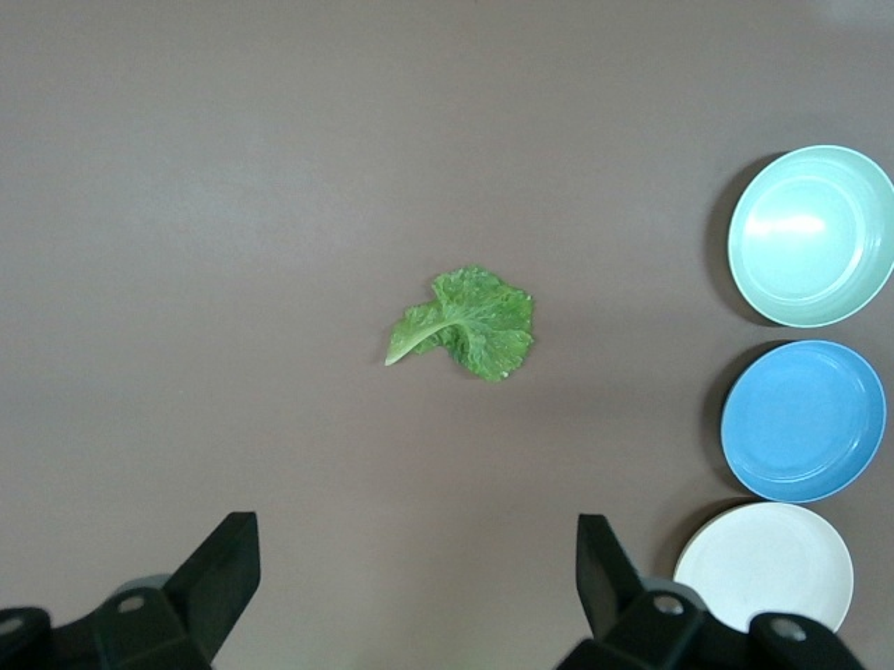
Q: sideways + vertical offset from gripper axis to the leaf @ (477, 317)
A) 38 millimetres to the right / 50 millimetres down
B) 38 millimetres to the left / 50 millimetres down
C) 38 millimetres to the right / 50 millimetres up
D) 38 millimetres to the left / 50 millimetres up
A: C
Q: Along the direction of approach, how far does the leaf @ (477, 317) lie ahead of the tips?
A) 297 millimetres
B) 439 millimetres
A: B
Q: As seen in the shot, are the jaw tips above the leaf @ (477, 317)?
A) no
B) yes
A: A
